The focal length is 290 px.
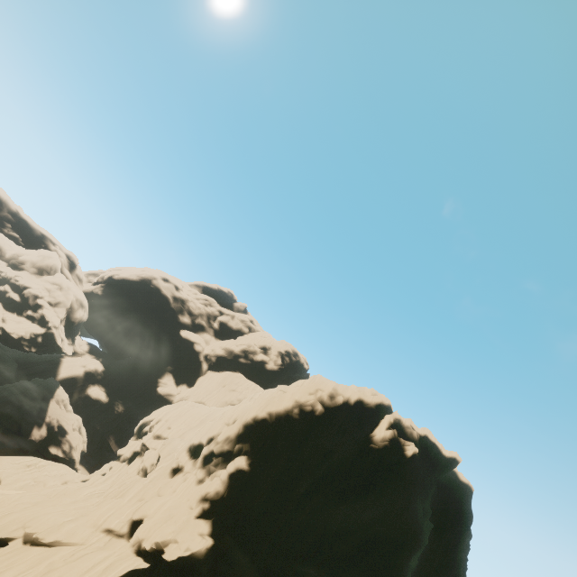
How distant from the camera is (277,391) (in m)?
30.5

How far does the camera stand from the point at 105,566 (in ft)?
62.7

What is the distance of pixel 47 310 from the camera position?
208ft

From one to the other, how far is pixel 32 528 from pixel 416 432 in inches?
1285

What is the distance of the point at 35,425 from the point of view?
52.9 meters

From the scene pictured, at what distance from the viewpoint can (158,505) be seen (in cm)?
2486

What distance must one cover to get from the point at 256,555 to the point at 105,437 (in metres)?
73.0

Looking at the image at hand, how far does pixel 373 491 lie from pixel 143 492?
67.9ft

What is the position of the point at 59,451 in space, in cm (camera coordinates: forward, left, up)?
(5503, 4360, -3104)

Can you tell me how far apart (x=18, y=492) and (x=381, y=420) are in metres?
42.7

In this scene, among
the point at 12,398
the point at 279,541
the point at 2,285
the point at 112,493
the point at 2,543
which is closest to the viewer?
the point at 2,543

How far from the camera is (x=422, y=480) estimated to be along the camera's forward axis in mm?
27781

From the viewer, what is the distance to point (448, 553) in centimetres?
3247

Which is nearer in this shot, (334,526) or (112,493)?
(334,526)

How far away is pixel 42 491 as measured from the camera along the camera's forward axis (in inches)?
1342

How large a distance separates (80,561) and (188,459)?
37.7 feet

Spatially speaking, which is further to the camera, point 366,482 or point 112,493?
point 112,493

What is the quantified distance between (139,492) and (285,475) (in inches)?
543

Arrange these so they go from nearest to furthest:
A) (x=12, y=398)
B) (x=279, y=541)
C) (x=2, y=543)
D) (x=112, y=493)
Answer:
(x=2, y=543), (x=279, y=541), (x=112, y=493), (x=12, y=398)

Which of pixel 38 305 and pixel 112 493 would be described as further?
pixel 38 305

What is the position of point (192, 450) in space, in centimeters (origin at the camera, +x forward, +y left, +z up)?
(3089, 1028, -1733)

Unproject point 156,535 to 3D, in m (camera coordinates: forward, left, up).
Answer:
(21.25, 9.73, -18.23)

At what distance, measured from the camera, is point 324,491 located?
24.6 metres
